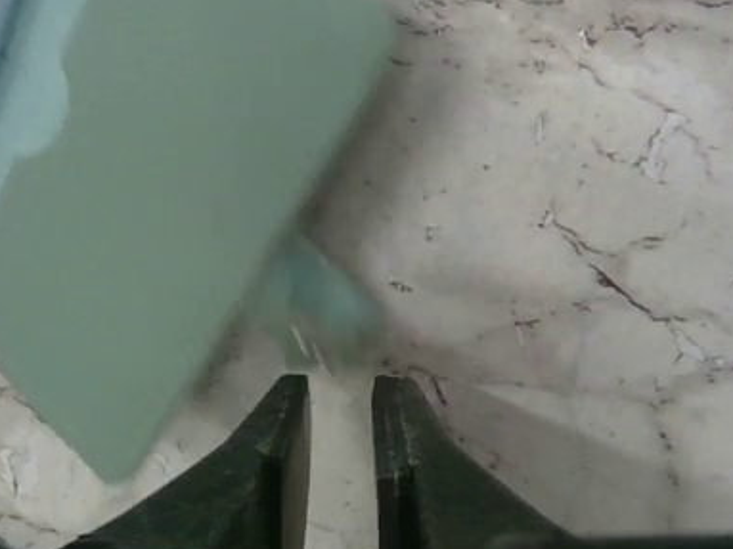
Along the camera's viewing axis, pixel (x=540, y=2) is 14.6 cm out.
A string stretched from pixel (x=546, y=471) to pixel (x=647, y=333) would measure 3.2 cm.
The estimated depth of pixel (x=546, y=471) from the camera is 15.1 cm.
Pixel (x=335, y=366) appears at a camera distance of 16.9 cm.
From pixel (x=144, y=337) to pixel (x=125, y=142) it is 3.6 cm.
